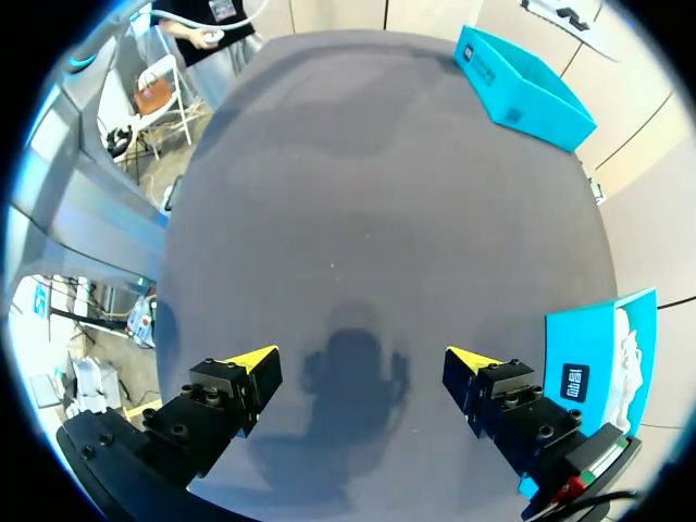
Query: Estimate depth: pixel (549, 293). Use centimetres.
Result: That's 28.6 cm.
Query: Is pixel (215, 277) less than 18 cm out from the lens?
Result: no
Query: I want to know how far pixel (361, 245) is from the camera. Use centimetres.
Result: 29.5 cm.
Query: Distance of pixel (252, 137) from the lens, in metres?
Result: 0.340 m from the camera.
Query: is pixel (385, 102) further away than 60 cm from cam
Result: no
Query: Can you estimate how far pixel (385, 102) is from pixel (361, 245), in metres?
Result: ~0.309 m
